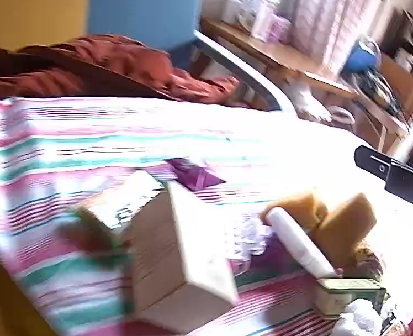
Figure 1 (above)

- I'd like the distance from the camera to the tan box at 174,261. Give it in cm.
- 21.3 centimetres.
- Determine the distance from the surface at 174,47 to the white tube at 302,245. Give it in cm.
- 95.4 centimetres.
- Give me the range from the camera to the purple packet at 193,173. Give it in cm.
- 38.1 centimetres.
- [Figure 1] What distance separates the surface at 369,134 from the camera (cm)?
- 213.8 centimetres.
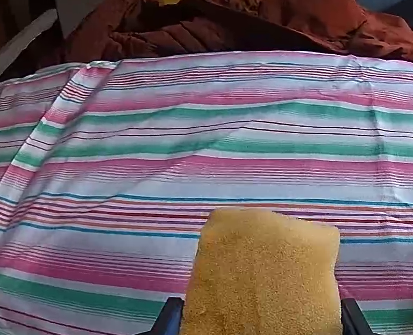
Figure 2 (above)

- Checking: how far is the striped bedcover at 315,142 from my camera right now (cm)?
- 25.6 centimetres.
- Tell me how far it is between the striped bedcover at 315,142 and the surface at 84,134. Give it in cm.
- 22.1 centimetres.
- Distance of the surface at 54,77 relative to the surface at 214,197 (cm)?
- 35.3 centimetres.
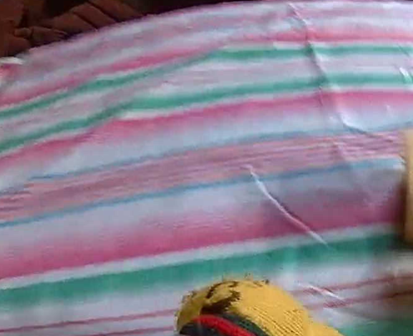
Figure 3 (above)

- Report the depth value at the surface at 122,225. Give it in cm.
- 21.0 centimetres.
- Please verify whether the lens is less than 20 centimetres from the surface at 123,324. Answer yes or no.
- Yes.
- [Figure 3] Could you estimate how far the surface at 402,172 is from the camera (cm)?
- 20.2 centimetres.
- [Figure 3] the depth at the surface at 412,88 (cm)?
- 25.3 centimetres.
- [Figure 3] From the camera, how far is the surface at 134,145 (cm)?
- 25.2 centimetres.
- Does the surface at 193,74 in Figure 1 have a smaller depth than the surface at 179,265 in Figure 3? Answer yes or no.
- No.
